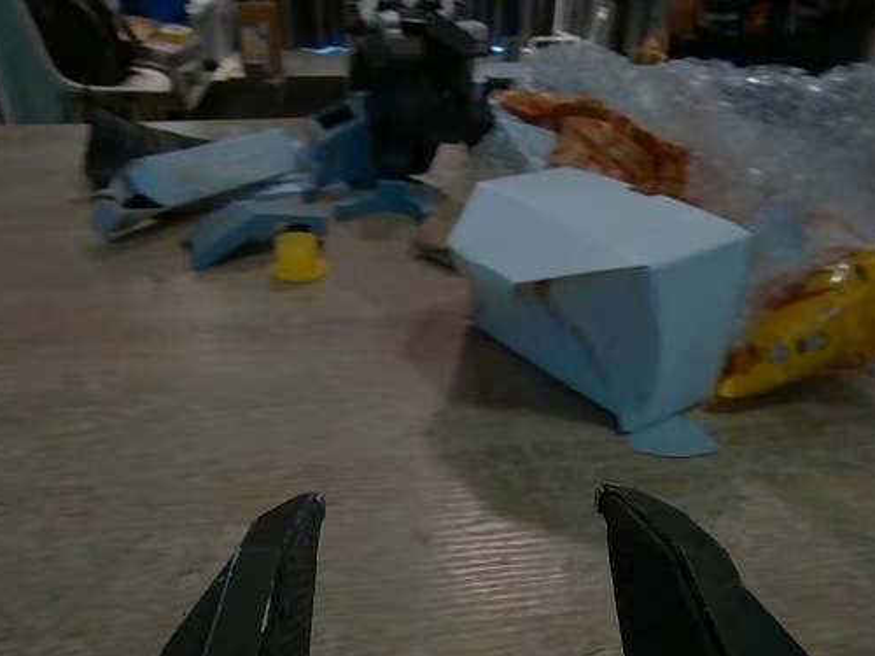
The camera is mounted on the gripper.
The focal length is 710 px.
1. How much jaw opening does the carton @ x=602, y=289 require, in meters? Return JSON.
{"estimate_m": 0.098}
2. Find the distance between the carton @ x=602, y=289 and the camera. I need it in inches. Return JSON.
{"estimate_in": 8.6}
